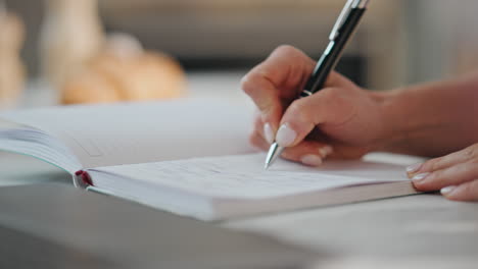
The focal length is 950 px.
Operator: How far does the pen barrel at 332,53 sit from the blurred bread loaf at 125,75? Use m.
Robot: 0.502
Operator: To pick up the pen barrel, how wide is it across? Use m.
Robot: 0.011
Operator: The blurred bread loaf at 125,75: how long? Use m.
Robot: 0.143
